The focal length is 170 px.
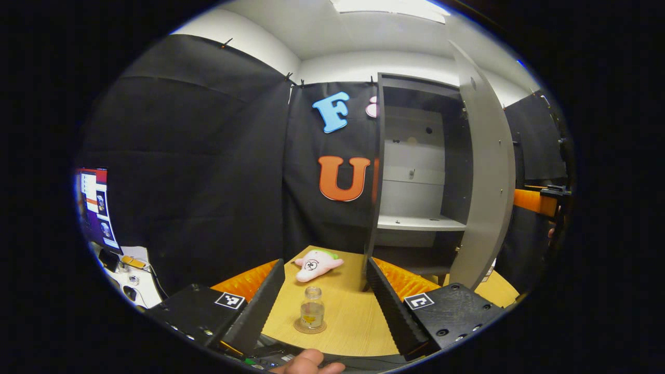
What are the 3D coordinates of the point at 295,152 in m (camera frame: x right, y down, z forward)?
(-0.226, -0.262, 1.019)

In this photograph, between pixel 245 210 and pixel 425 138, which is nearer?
pixel 425 138

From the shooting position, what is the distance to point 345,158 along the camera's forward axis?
0.98m

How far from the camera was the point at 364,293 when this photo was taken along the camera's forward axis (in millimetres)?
509

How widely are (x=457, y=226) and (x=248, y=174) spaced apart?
985 millimetres

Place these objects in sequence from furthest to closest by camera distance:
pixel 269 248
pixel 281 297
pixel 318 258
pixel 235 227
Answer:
pixel 269 248 > pixel 235 227 > pixel 318 258 > pixel 281 297

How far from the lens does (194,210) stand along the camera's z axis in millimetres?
573

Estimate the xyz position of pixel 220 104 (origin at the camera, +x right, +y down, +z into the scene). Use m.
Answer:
(-0.543, -0.469, 0.573)

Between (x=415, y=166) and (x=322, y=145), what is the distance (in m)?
0.59

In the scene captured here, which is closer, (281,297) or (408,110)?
(281,297)

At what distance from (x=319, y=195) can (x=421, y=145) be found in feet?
2.16

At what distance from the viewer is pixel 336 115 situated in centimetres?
100.4

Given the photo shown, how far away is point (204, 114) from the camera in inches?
20.43

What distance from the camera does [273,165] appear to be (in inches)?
37.24

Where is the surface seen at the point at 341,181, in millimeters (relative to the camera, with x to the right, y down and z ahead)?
(61, -55, 978)

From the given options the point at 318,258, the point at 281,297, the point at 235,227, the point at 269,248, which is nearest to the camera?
the point at 281,297

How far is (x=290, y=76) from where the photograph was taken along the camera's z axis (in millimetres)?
946

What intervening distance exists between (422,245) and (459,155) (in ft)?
1.67

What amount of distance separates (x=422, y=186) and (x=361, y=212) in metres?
0.39

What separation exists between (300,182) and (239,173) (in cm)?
38.0

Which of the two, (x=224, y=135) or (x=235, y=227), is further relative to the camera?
(x=235, y=227)

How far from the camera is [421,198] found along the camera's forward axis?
0.69 m

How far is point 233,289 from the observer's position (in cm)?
7.8
